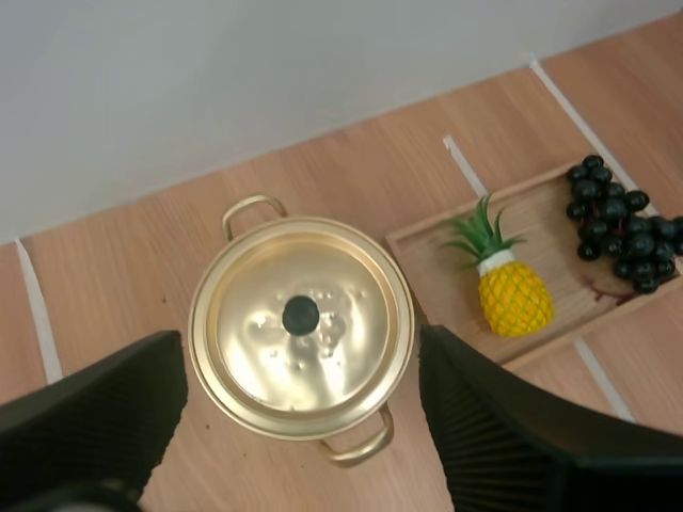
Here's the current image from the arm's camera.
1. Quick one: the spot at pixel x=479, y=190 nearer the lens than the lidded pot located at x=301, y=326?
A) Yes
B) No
B
